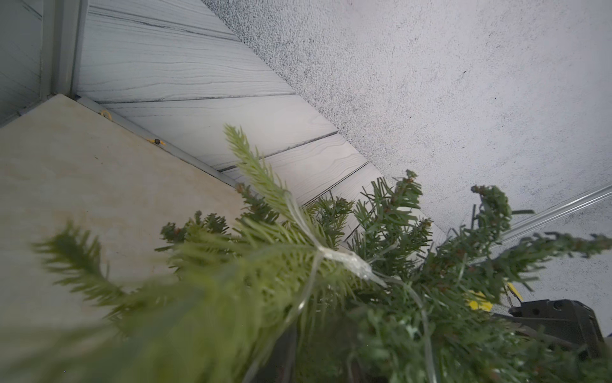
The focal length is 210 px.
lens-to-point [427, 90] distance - 430 mm
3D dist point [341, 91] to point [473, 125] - 317 mm
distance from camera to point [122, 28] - 302 mm
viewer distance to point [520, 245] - 106 mm
